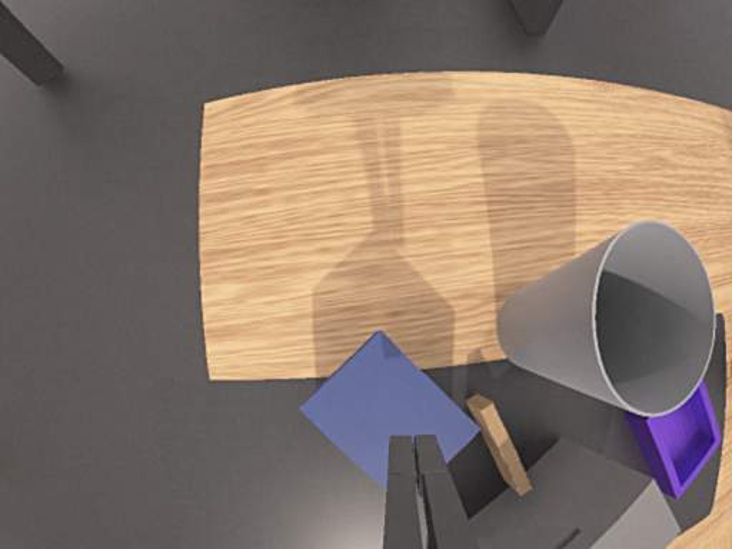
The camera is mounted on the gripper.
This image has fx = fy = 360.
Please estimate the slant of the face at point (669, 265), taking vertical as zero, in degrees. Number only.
5

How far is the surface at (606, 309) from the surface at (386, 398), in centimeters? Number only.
13.3

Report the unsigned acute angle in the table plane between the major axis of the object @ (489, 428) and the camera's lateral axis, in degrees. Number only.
63

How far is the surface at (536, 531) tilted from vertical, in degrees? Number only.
0

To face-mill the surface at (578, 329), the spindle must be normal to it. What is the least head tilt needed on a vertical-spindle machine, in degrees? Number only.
85

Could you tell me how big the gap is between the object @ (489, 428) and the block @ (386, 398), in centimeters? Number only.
0.9

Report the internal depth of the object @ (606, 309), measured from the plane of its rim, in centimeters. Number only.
10.7

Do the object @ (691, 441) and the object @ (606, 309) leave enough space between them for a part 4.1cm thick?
yes

